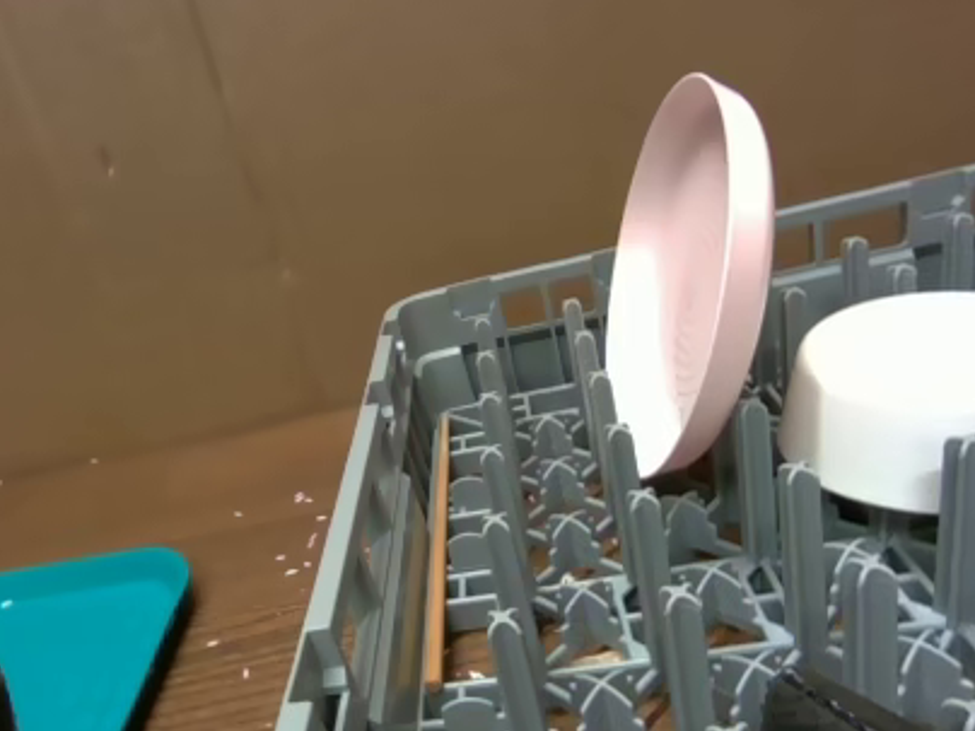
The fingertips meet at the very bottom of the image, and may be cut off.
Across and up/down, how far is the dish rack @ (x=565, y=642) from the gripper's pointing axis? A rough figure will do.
To line the gripper up with the dish rack @ (x=565, y=642) in its own frame, it should move 8 cm right and 15 cm down.

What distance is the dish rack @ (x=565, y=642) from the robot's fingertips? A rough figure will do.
Distance from the claw tips to the dish rack @ (x=565, y=642) is estimated at 26 cm.

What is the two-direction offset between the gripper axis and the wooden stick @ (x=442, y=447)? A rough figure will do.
The in-plane displacement from the gripper axis to the wooden stick @ (x=442, y=447) amounts to 3 cm right and 15 cm down.

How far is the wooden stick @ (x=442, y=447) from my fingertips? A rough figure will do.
The distance separating the wooden stick @ (x=442, y=447) from the fingertips is 40 cm.

